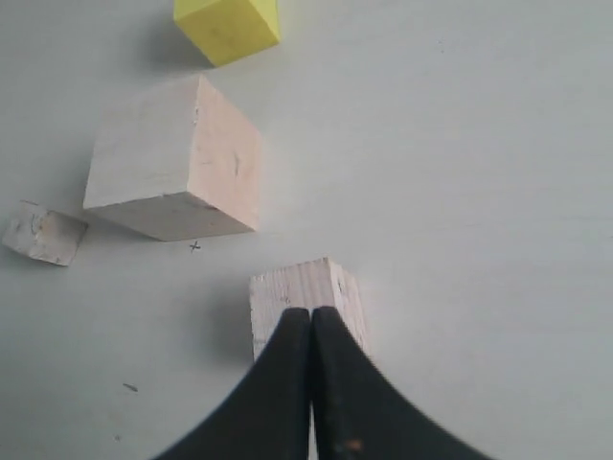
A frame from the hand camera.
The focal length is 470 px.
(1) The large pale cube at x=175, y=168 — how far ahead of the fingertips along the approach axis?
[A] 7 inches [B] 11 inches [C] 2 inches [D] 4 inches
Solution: [A]
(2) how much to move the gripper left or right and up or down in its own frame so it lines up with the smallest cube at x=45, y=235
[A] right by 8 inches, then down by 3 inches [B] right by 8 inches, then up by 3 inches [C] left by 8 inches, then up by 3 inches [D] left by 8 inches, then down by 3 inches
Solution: [D]
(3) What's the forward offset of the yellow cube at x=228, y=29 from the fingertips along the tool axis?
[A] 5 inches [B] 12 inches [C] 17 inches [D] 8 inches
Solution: [B]
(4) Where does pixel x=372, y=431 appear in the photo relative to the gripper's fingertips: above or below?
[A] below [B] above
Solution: [A]
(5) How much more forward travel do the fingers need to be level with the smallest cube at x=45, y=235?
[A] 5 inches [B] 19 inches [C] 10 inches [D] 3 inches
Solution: [C]
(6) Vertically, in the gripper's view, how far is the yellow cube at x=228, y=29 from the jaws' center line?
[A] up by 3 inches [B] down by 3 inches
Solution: [A]
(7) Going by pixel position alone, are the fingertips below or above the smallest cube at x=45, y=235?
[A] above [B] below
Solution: [B]
